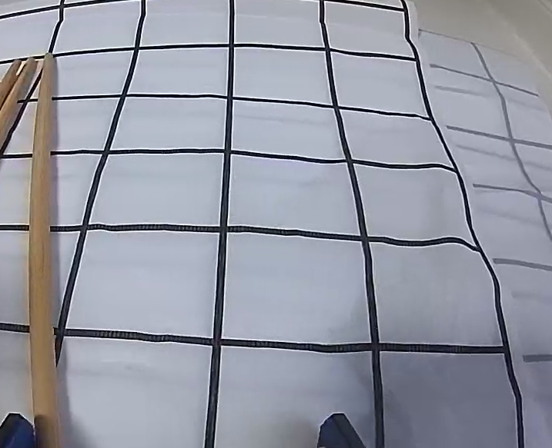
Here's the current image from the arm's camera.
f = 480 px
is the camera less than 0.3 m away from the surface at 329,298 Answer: Yes
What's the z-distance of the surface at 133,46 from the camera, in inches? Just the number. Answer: 8.8
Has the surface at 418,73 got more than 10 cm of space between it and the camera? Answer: Yes
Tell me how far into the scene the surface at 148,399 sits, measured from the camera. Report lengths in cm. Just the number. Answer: 11.7
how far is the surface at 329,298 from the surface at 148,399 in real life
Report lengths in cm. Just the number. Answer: 6.1
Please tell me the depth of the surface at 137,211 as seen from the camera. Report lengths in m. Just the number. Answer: 0.157
